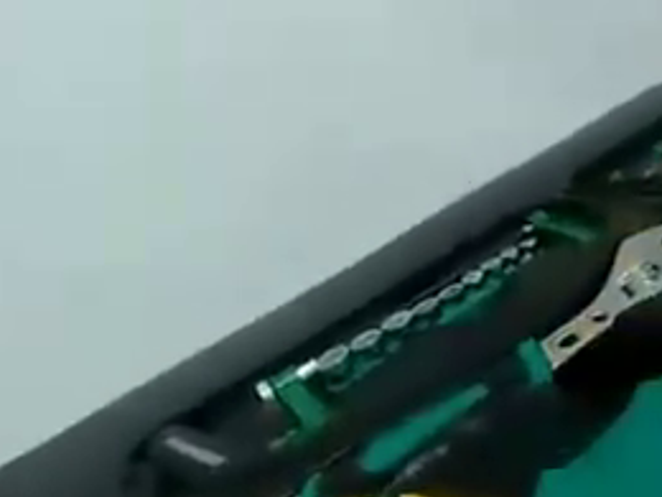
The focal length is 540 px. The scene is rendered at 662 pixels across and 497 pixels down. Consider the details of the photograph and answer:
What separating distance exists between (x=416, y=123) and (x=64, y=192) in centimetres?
35.6

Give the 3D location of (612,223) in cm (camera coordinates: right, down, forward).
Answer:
(13.0, -1.3, 22.7)

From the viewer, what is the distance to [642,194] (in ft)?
0.79

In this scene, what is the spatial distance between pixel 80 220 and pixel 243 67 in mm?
210

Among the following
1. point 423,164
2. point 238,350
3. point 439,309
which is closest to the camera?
point 439,309

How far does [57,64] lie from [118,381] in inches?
12.14

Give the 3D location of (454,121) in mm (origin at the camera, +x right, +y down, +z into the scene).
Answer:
(129, -137, 556)

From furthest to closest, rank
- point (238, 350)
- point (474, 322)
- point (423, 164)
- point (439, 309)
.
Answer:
1. point (423, 164)
2. point (238, 350)
3. point (439, 309)
4. point (474, 322)

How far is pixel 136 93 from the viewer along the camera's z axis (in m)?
0.47

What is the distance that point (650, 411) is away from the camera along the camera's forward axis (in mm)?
112

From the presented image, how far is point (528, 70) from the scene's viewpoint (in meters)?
0.57

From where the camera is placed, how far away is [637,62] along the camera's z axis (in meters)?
0.61

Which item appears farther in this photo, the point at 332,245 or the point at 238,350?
the point at 332,245

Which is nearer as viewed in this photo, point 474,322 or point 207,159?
point 474,322

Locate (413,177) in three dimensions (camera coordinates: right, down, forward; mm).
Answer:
(84, -74, 550)

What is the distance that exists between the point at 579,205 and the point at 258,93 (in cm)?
33.3

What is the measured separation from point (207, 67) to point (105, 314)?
0.25 m

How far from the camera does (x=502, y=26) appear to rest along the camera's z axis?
1.833 ft

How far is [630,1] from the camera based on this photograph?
0.60 meters

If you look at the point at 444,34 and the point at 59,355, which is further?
the point at 444,34

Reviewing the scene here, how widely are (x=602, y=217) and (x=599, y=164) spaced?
115 millimetres

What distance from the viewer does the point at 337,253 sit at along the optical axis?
537 millimetres

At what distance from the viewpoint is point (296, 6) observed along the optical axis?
1.643 feet
